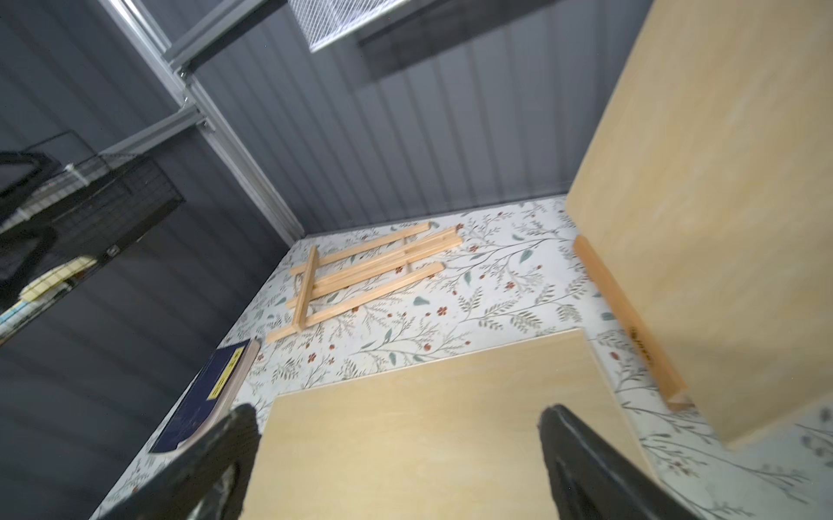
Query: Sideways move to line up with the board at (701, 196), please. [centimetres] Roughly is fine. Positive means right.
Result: 24
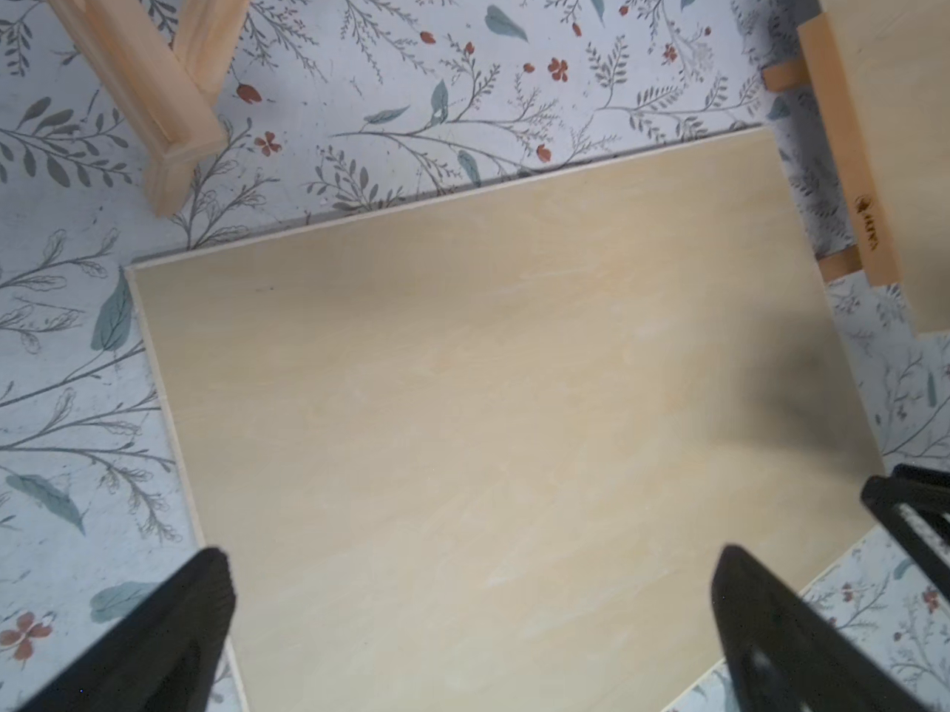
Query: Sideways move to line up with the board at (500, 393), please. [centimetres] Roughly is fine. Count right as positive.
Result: 2
